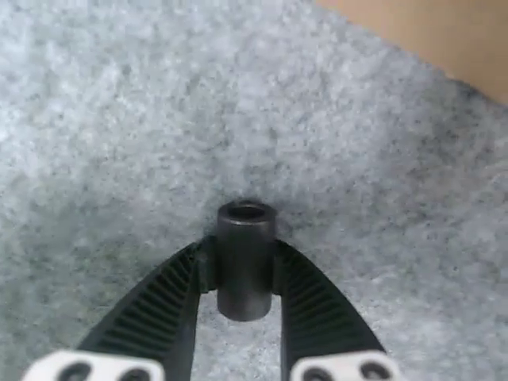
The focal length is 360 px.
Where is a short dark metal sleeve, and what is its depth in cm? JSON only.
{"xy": [246, 222], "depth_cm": 10.1}
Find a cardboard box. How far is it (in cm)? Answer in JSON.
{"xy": [459, 36], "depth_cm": 10.1}
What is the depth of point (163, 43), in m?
0.102
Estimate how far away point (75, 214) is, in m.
0.119
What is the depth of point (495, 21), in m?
0.099
